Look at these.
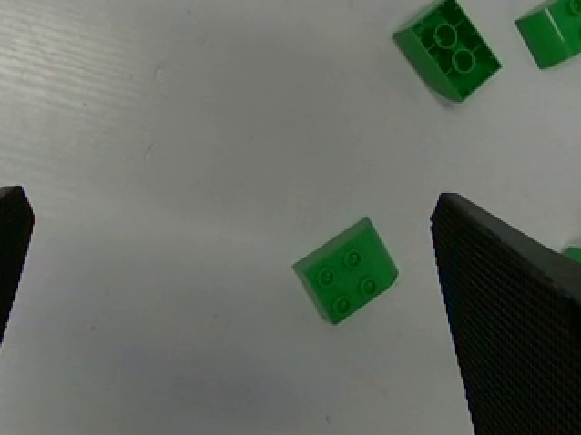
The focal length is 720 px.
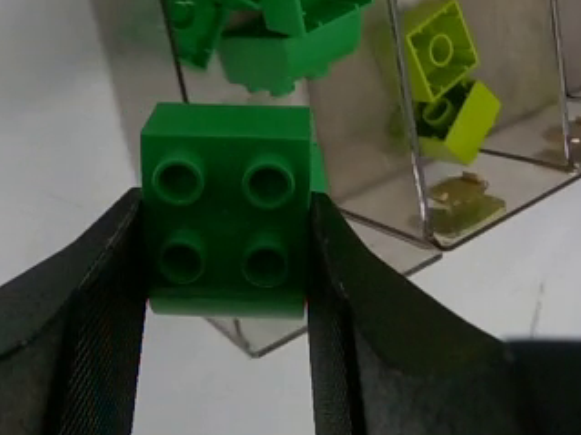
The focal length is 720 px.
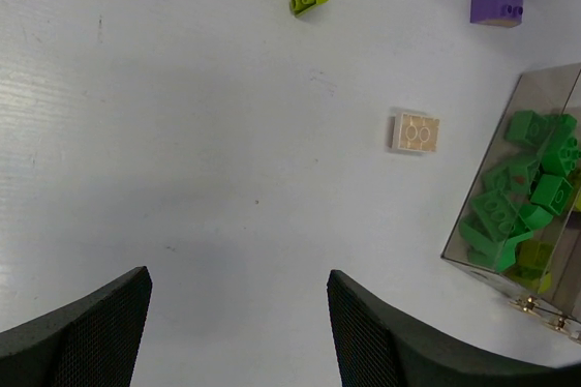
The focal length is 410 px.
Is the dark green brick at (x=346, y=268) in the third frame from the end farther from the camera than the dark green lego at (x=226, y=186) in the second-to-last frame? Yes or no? yes
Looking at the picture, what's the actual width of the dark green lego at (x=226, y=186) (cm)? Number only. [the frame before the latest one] 2.9
